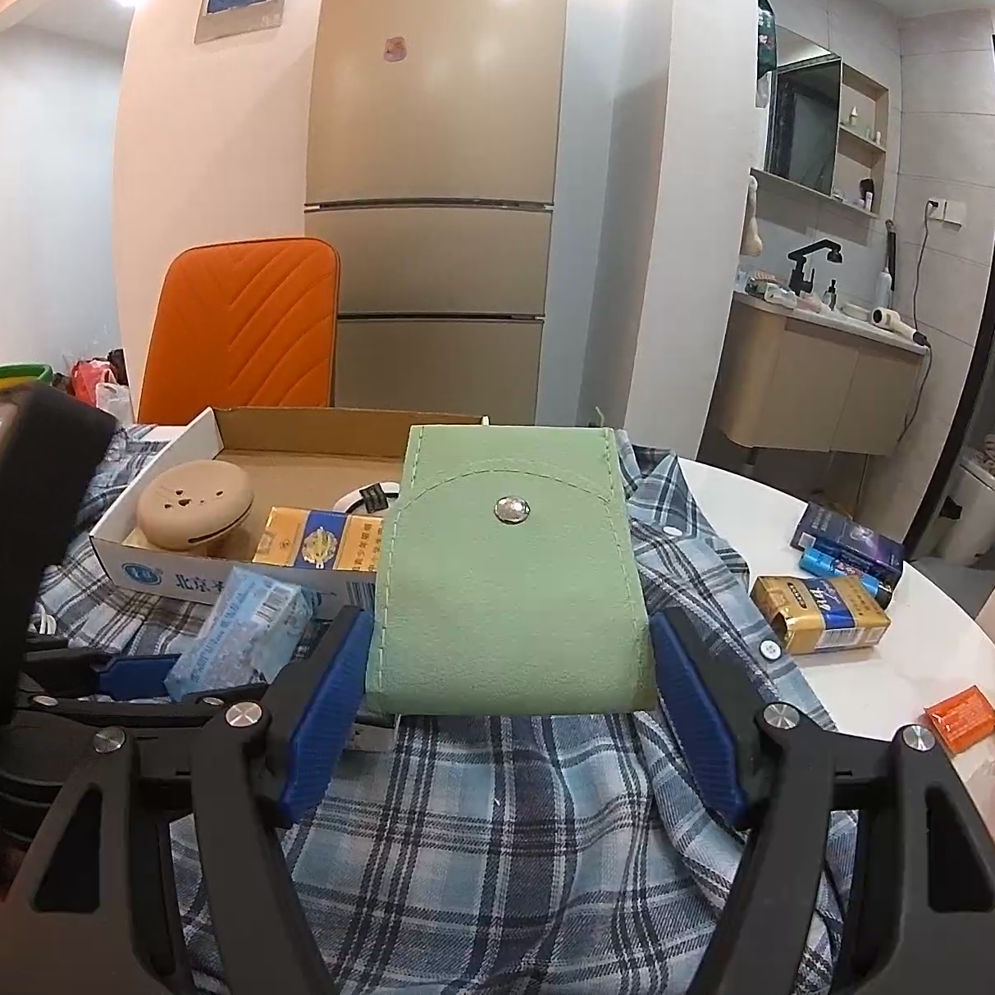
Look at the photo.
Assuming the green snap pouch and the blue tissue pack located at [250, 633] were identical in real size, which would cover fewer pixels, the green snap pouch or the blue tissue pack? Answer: The blue tissue pack.
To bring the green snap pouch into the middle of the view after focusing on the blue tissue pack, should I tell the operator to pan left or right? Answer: Right.
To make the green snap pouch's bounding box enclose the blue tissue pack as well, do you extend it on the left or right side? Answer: Left.
